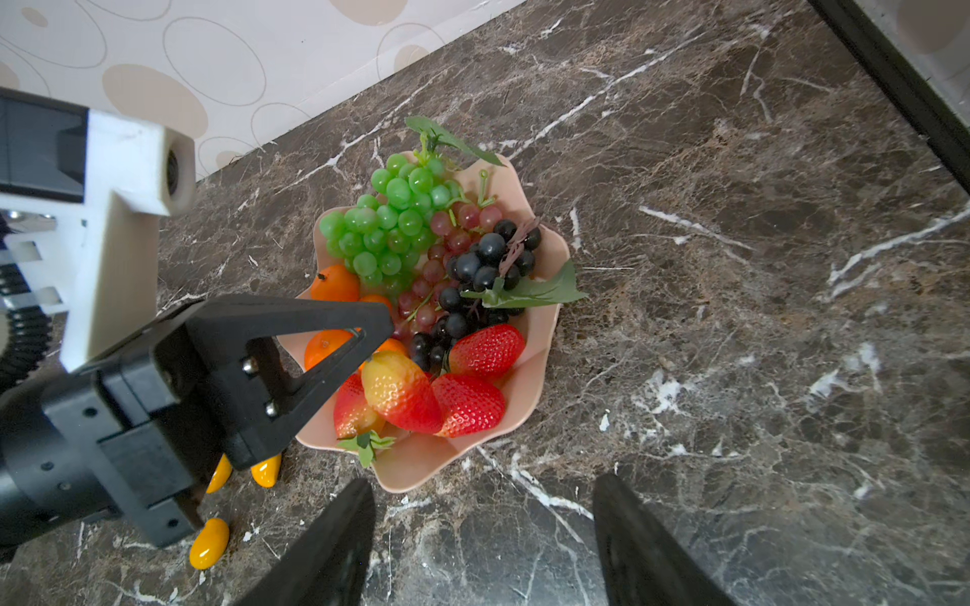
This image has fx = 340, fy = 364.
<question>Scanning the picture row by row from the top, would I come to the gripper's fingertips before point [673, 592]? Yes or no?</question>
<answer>yes</answer>
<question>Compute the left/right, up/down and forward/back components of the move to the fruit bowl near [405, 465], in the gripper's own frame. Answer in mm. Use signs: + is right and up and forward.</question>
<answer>[-51, -110, 97]</answer>
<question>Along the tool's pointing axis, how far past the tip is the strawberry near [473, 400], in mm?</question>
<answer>102</answer>
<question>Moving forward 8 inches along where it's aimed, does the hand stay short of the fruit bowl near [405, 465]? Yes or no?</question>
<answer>no</answer>
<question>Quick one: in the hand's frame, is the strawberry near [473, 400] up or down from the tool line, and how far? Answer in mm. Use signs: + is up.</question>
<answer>-62</answer>
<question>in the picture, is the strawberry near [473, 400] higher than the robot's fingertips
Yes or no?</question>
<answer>yes</answer>
